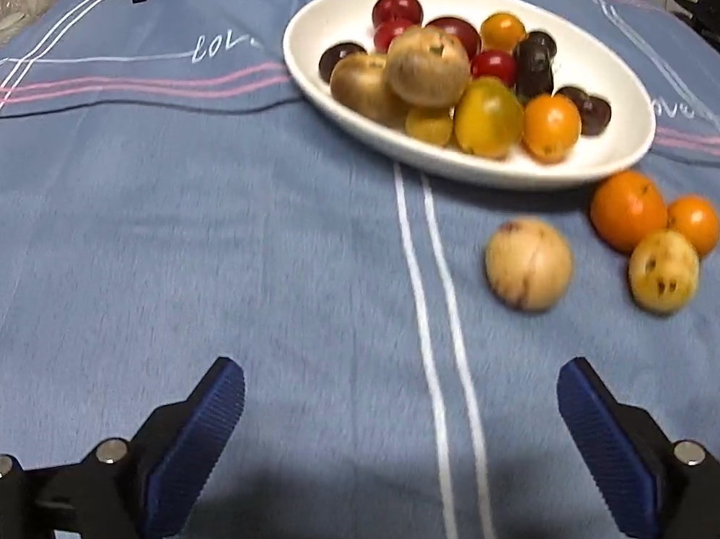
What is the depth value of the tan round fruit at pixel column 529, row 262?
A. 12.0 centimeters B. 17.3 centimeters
B.
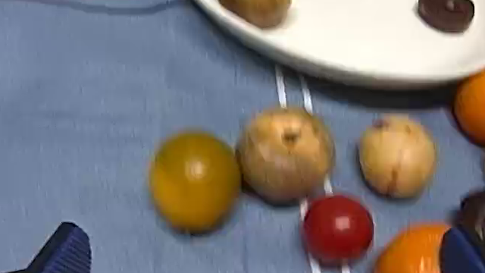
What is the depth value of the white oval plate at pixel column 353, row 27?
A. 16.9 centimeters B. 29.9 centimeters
B.
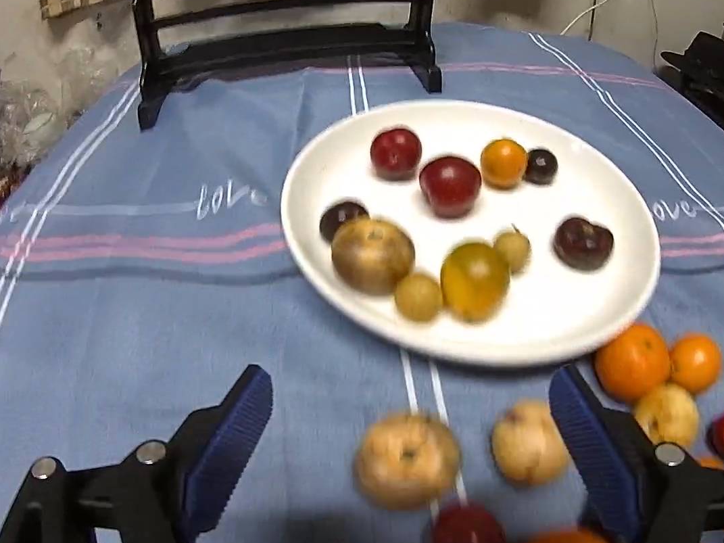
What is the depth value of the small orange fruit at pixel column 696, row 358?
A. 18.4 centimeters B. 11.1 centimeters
A.
